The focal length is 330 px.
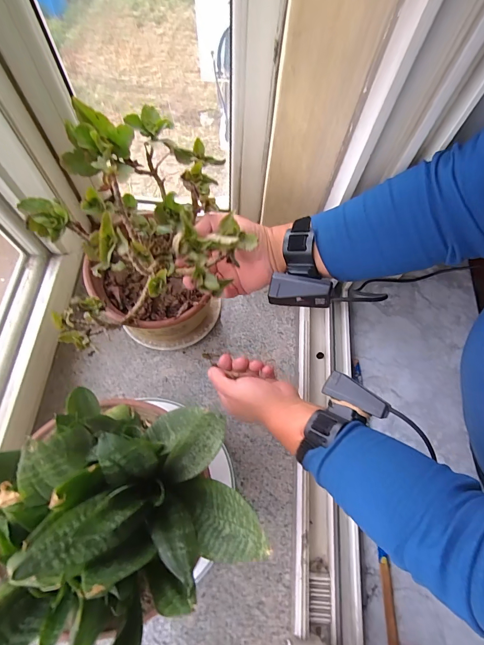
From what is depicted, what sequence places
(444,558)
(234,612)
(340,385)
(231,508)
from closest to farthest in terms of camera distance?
(444,558) < (231,508) < (340,385) < (234,612)

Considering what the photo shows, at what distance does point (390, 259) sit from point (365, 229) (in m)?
0.04

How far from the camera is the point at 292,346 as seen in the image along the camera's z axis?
1.920ft

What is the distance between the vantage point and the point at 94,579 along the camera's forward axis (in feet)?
0.72

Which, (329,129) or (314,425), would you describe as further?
(329,129)

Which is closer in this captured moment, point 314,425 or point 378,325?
point 314,425

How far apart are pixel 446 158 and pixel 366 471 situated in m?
0.29

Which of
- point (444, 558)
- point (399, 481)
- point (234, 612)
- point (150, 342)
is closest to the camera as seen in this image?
point (444, 558)

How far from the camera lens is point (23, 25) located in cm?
37.9

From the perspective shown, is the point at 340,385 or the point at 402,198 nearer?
the point at 402,198

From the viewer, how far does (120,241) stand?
31.7 cm

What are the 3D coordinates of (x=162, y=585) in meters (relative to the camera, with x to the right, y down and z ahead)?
(-0.069, 0.230, 0.288)

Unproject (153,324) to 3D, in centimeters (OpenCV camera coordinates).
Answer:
(-11.5, 0.3, 44.5)

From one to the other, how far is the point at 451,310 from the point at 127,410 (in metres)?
0.58

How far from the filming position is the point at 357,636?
0.41 metres

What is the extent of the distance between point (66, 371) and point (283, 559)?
1.456 ft

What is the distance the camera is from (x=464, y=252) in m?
0.31

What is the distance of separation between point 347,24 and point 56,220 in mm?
323

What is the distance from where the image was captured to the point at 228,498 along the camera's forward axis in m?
0.32

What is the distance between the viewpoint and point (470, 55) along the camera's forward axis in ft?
0.84

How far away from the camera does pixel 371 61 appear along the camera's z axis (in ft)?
1.04

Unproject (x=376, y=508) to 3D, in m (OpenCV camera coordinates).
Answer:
(0.106, 0.146, 0.253)

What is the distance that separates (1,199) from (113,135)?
16.2 cm
